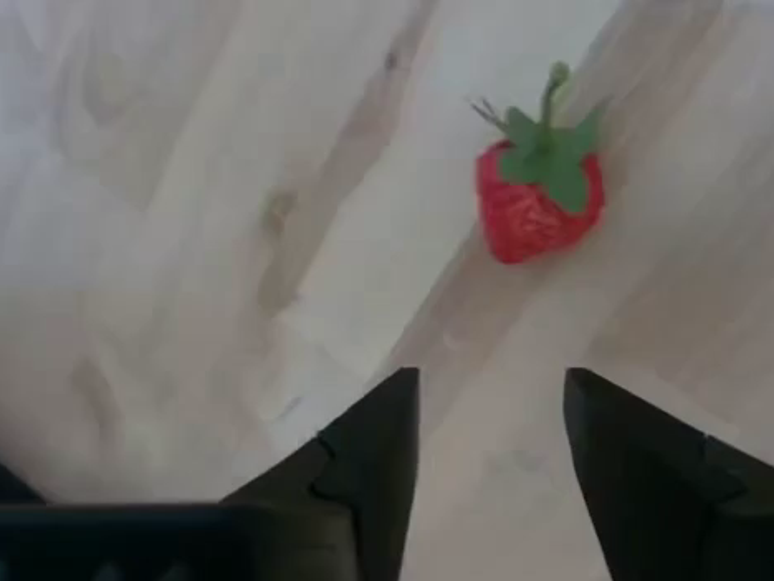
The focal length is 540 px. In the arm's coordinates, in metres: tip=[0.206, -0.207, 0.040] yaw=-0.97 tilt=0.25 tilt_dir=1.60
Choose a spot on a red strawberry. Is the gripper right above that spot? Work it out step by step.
Red strawberry: pixel (536, 199)
Going straight down, the gripper lands at: (519, 330)
Error right in the picture ≈ 0.005 m
Error up in the picture ≈ 0.039 m
Picture right, in the arm's axes = (cos(yaw), sin(yaw)) = (cos(-0.97), sin(-0.97)) = (0.565, -0.825)
Picture up, in the arm's axes = (-sin(yaw), cos(yaw)) = (0.825, 0.565)
Move = error right × picture right + error up × picture up = 0.005 × (0.565, -0.825) + 0.039 × (0.825, 0.565) = (0.035, 0.018) m
Goal = tip + move = (0.206, -0.207) + (0.035, 0.018) = (0.241, -0.189) m
Distance to move = √(0.035² + 0.018²) = 0.039 m
Lined up (within 0.02 m)? 0.039 ≥ 0.02, so no
